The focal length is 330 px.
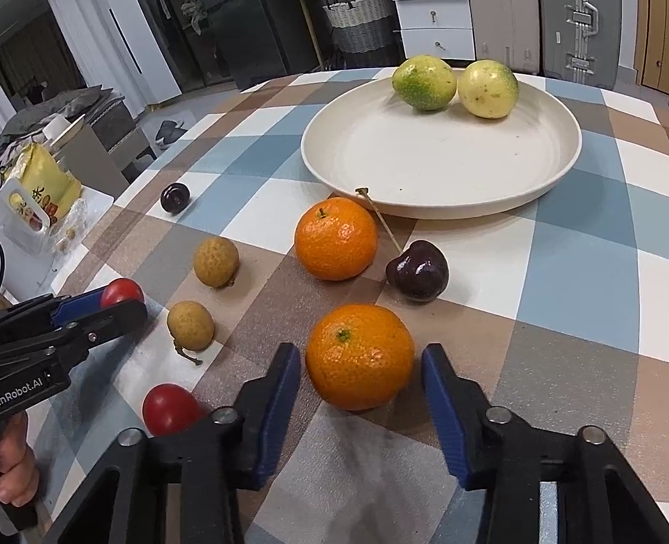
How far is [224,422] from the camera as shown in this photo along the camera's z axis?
7.7cm

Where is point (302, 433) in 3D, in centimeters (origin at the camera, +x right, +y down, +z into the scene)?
(-1.8, 8.4, 15.9)

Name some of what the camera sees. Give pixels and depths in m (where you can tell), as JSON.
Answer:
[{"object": "yellow fruit", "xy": [488, 89], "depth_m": 0.243}, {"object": "dark cherry", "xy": [418, 272], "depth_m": 0.172}, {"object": "green fruit", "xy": [425, 82], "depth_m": 0.280}, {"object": "dark plum", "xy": [176, 198], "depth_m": 0.321}, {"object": "cream plate", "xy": [444, 200]}, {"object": "small tomato", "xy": [169, 409], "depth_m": 0.154}]

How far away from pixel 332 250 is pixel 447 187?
0.11 metres

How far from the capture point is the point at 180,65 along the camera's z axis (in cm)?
305.3

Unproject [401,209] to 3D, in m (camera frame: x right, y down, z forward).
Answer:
(0.041, -0.039, 0.200)

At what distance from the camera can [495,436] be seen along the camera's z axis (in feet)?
0.22

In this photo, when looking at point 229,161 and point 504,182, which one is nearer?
point 504,182

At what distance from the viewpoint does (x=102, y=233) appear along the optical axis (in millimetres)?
385

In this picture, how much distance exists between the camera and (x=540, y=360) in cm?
14.4

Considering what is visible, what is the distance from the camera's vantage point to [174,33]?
2.65 metres

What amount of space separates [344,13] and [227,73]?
1.69m

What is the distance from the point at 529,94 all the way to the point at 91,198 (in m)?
1.14

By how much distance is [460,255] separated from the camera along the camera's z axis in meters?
0.20

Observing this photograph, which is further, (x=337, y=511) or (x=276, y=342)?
(x=276, y=342)

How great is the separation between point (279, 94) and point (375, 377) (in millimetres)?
503

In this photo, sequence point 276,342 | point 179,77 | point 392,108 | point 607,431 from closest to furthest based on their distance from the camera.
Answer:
point 607,431 < point 276,342 < point 392,108 < point 179,77

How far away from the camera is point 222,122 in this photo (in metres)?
0.48
